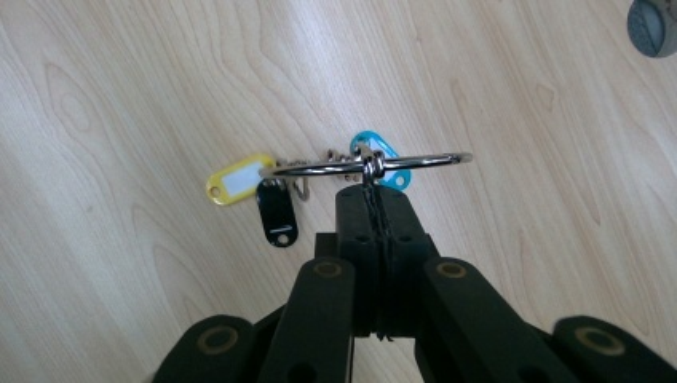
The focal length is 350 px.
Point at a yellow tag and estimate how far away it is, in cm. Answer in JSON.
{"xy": [238, 181], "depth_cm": 22.0}
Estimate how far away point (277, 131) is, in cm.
22.2
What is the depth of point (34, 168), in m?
0.208
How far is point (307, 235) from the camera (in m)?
0.229
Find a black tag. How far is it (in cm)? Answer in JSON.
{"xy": [277, 211], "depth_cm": 21.7}
